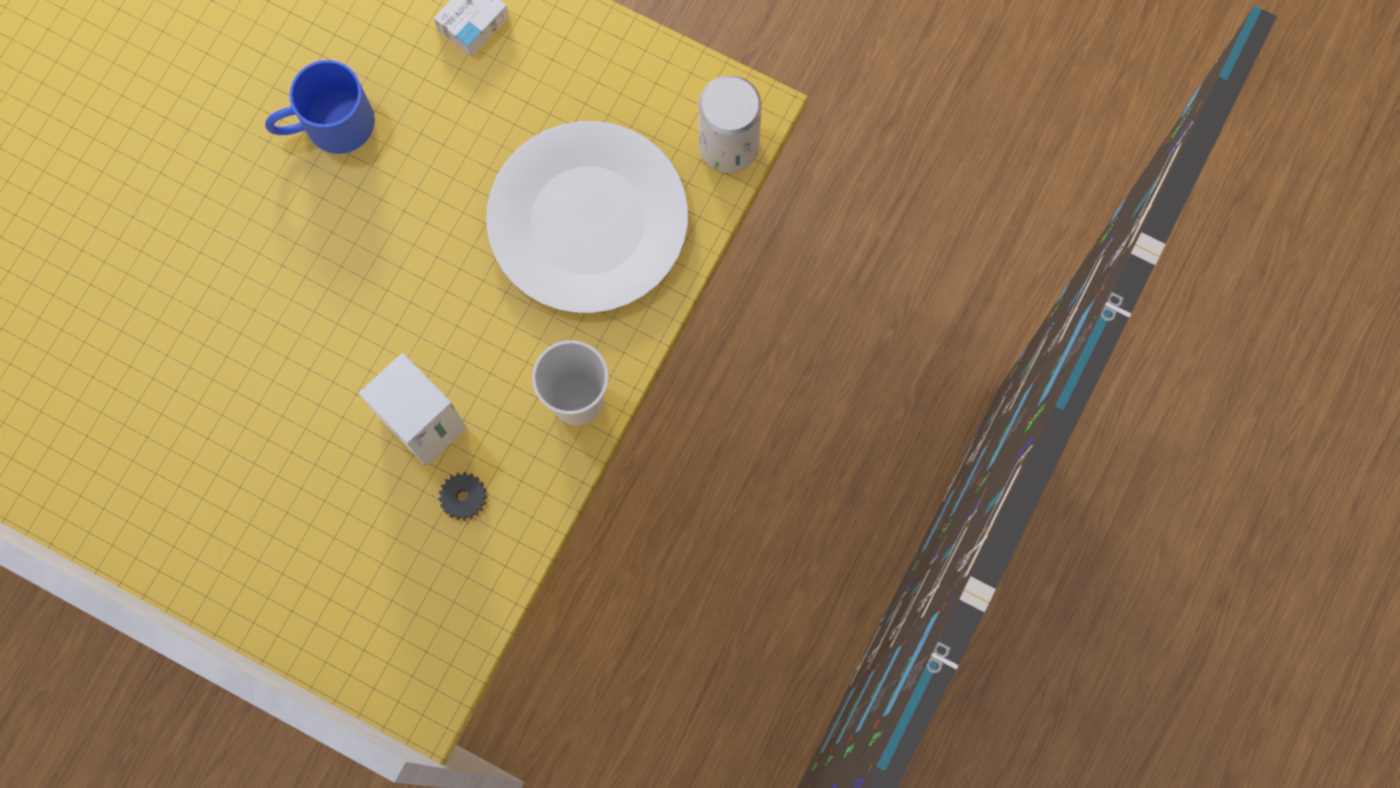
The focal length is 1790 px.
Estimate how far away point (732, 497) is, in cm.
263.2
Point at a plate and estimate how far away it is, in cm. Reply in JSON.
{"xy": [587, 216], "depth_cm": 195.0}
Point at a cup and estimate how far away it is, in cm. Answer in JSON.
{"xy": [571, 381], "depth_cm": 190.7}
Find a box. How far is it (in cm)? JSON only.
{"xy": [413, 409], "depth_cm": 178.2}
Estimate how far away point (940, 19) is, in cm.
280.2
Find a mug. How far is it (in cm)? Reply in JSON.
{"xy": [327, 108], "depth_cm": 198.0}
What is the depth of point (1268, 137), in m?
2.753
